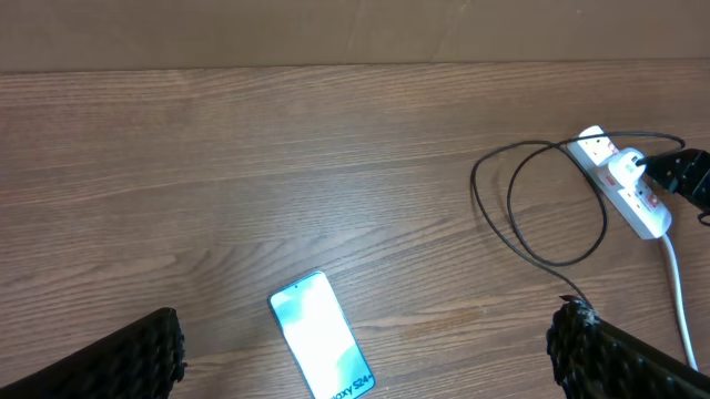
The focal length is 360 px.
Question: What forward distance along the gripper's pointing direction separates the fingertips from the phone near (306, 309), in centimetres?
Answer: Something like 27.0 centimetres.

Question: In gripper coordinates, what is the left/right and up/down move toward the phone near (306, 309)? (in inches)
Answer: It's 2.4 inches to the left and 9.7 inches down in the gripper's frame.

